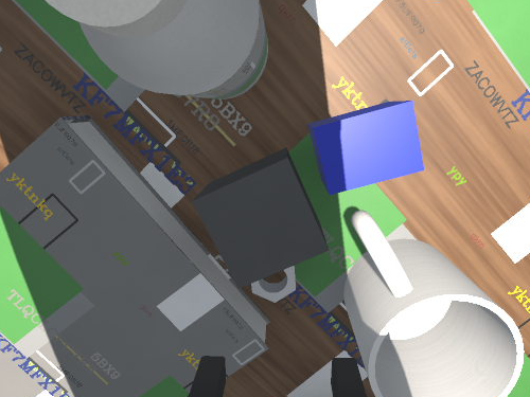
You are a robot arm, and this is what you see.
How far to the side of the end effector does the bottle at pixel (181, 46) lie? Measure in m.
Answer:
0.023 meters to the left
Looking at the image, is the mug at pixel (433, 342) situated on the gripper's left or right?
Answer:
right
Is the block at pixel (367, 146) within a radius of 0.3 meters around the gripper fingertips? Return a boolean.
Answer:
true
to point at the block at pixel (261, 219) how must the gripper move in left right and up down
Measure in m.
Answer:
0.008 meters to the left / 0.038 meters up
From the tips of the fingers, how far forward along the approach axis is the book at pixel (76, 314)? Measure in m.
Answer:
0.080 meters
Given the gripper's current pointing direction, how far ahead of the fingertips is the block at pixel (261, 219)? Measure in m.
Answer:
0.063 meters
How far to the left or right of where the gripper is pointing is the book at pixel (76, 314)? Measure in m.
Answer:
0.111 meters to the left
